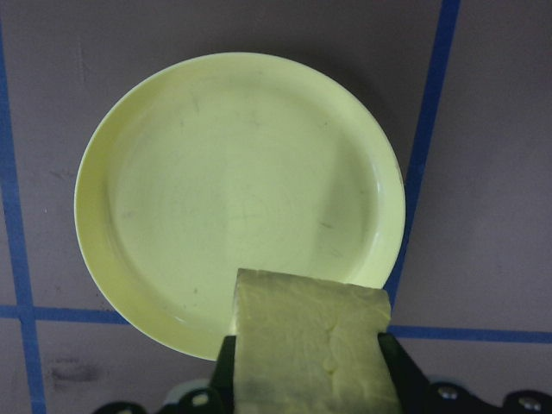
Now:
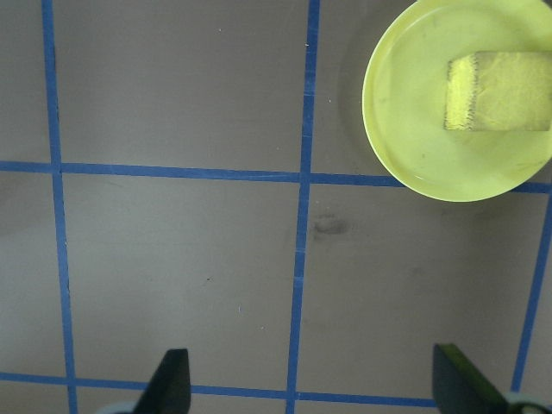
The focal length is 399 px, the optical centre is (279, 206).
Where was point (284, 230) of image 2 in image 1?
[8, 377]
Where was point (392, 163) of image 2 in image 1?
[146, 301]
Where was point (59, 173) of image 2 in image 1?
out of view
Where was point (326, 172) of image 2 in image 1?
[57, 305]
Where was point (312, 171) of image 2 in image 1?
[36, 304]
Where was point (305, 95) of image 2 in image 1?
[5, 201]
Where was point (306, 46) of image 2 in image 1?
out of view
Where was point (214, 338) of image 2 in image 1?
out of view
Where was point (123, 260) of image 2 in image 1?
out of view
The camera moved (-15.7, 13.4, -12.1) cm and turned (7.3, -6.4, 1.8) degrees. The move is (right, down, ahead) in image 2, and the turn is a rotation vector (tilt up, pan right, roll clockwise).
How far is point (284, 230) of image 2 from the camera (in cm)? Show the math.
Same point in image 1: (8, 377)
Lens distortion: small
Corrected for the turn = (8, 377) rotated by (-7.3, 6.4, -1.8) degrees = (60, 435)
Shift in x = 60 - 284 = -224 px
Pixels from centre = 60 - 279 = -219 px
Depth = (focal length · move right - pixels from centre · move ahead) / shift = (399 · (-15.7) - (-219) · (-12.1)) / (-224) = (-6264.3 - 2649.9) / (-224) = -8914.2 / (-224) = 39.8 cm
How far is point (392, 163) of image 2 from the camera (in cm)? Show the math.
Same point in image 1: (146, 301)
Lens distortion: small
Corrected for the turn = (146, 301) rotated by (-7.3, 6.4, -1.8) degrees = (194, 356)
Shift in x = 194 - 392 = -198 px
Pixels from centre = 194 - 279 = -85 px
Depth = (focal length · move right - pixels from centre · move ahead) / shift = (399 · (-15.7) - (-85) · (-12.1)) / (-198) = (-6264.3 - 1028.5) / (-198) = -7292.8 / (-198) = 36.8 cm
